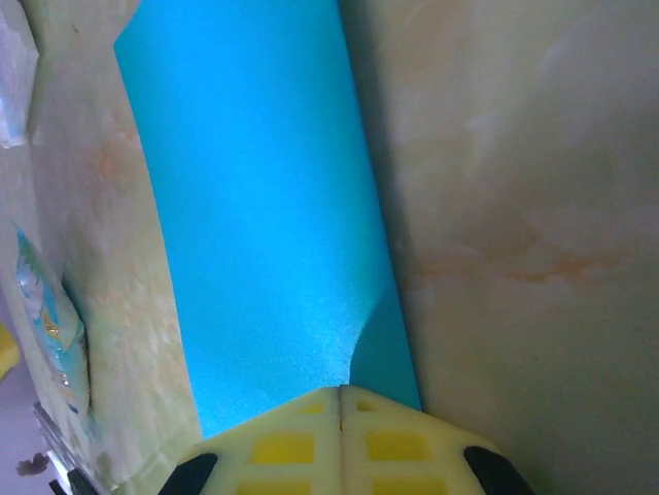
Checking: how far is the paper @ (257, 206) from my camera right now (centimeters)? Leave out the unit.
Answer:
9.5
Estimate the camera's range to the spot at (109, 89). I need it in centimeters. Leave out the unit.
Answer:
14.1
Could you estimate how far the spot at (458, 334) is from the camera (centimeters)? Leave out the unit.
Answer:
6.9
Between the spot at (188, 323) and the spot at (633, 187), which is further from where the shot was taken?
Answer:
spot at (188, 323)
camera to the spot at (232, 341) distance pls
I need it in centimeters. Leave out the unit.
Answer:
12.0
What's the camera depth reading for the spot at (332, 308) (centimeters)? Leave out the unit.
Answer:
8.6
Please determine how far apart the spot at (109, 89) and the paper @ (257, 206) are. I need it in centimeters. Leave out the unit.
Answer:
9.0
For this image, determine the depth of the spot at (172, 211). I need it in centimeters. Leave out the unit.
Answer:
12.6
